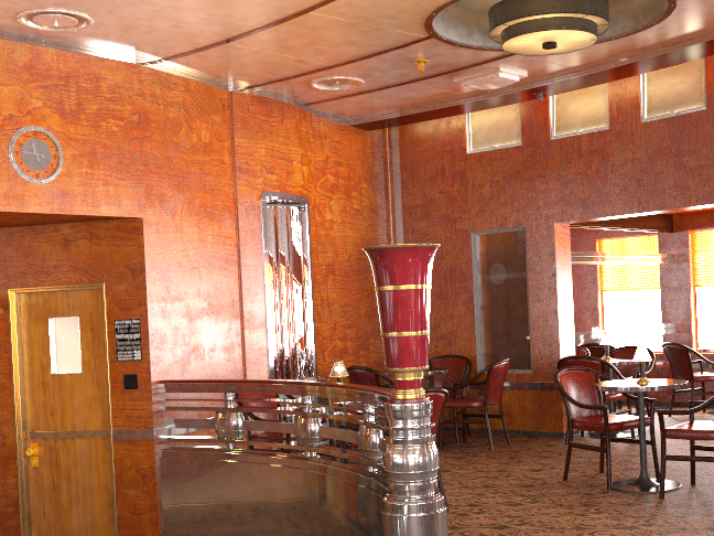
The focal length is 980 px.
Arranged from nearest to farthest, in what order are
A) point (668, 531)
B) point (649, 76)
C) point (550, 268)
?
point (668, 531)
point (649, 76)
point (550, 268)

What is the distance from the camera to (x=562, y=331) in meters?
9.23

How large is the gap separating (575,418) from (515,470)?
82cm

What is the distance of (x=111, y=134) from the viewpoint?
277 inches

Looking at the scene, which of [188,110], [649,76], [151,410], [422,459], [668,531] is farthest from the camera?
[649,76]

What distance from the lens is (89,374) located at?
290 inches

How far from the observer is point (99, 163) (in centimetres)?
696

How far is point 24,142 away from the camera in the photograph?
6.57 m

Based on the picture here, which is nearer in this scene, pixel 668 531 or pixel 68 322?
pixel 668 531

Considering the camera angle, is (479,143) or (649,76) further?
(479,143)

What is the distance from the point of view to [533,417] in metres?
9.40

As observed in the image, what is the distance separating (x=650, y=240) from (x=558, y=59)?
3889mm

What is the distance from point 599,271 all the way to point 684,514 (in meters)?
4.66

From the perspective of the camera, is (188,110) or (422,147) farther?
(422,147)

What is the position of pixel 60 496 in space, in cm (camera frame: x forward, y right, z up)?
(741, -222, -172)

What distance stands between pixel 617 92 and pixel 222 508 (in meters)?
5.00

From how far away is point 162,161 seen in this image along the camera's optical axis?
7.40m

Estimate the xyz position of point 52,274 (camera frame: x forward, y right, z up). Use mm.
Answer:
(7379, -2236, -50)

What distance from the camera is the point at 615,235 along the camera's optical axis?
33.9 ft

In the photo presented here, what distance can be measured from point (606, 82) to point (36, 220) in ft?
15.5

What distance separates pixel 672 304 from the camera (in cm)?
1119

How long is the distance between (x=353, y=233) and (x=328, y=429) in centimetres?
393

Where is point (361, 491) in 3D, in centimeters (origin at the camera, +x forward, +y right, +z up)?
(552, 3, -127)
